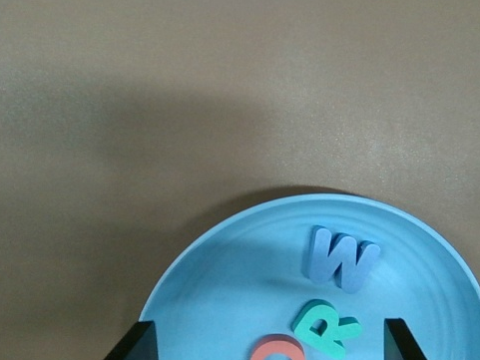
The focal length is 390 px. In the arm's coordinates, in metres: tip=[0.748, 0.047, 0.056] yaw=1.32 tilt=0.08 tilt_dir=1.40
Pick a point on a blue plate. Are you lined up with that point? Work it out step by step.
Blue plate: at (236, 289)
Where the gripper would land: (268, 281)
Error right in the picture: about -0.018 m
Error up in the picture: about -0.003 m
Picture right, in the arm's axes = (cos(yaw), sin(yaw)) = (cos(1.32), sin(1.32)) = (0.248, 0.969)
Picture up, in the arm's axes = (-sin(yaw), cos(yaw)) = (-0.969, 0.248)
Move = error right * picture right + error up * picture up = -0.018 * (0.248, 0.969) + (-0.003) * (-0.969, 0.248) = (-0.002, -0.018) m
New position = tip + move = (0.748, 0.047) + (-0.002, -0.018) = (0.746, 0.029) m
Distance to move = sqrt((-0.002)^2 + (-0.018)^2) = 0.018 m
Lined up (within 0.02 m)? 0.018 < 0.02, so yes
